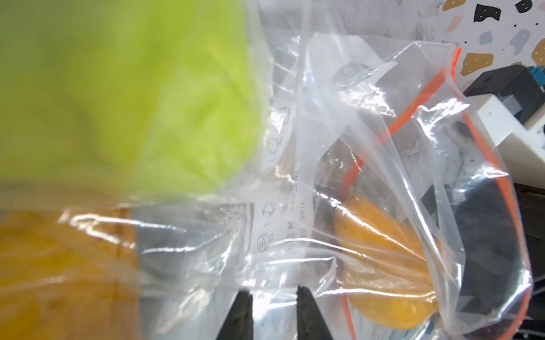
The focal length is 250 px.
From where the camera stands, is the spot at x=249, y=327 or the spot at x=348, y=288 closer? -> The spot at x=249, y=327.
Compute the depth of the spot at x=531, y=322 in camera coordinates. -> 6.1 inches.
Check which of the spot at x=328, y=337 and the spot at x=525, y=14 is farther from the camera. -> The spot at x=525, y=14.
Distance from camera to the spot at x=352, y=5: does it exceed 20 inches? Write 1 for yes and 0 for no. -> 0
Roughly how far is the spot at x=525, y=14 from the spot at x=352, y=5 in the actual scene? -> 18.1 inches.
Depth of the spot at x=312, y=336 from the viewer? -> 2.8 inches.
